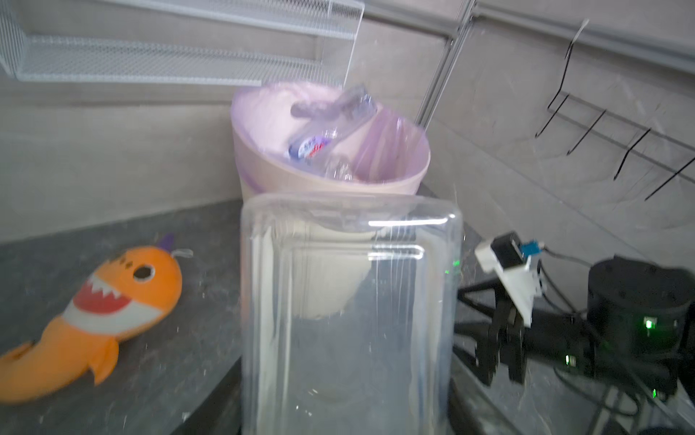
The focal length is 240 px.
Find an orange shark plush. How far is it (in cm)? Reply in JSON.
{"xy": [129, 293], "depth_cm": 31.4}
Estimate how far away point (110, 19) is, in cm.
34.6
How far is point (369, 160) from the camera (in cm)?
46.3
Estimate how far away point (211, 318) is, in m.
0.400
